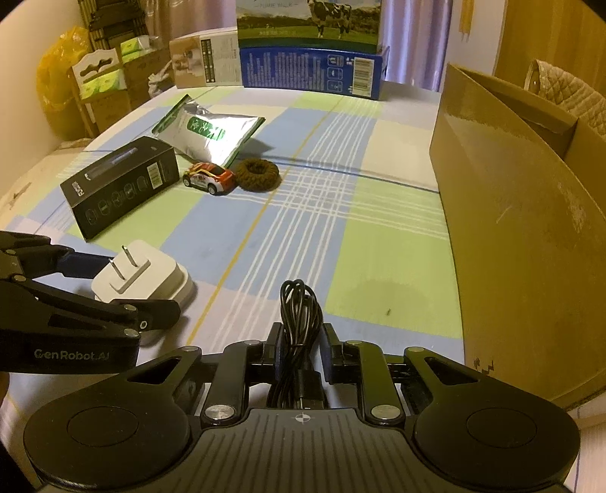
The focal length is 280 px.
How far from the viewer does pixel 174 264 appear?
0.561 ft

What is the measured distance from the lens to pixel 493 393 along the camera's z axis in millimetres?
56

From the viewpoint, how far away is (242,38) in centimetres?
41.5

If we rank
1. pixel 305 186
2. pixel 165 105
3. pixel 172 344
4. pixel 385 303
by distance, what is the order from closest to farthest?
1. pixel 172 344
2. pixel 385 303
3. pixel 305 186
4. pixel 165 105

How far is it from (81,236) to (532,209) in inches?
14.32

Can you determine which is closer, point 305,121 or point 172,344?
point 172,344

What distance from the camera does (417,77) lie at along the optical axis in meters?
1.110

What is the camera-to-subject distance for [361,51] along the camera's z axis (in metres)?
0.387

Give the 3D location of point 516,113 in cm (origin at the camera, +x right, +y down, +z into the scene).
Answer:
(25.9, -18.0, 23.4)

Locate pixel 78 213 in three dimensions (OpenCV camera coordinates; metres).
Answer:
(-0.211, -0.046, 0.203)

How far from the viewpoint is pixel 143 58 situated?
0.859 metres

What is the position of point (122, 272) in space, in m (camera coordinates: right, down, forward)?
(-0.118, 0.007, 0.160)

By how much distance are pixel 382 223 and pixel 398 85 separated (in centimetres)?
50.0

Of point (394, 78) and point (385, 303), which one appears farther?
point (394, 78)

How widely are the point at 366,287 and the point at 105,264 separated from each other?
19.4cm

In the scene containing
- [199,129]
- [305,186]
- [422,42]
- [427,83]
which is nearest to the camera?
[305,186]

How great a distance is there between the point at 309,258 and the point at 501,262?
0.134 m

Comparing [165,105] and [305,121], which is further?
[165,105]

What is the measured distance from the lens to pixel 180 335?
0.551ft

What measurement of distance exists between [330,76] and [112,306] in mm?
508

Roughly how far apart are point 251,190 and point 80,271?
17.4cm

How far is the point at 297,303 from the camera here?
0.477 ft

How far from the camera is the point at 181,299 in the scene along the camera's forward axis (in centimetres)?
17.7
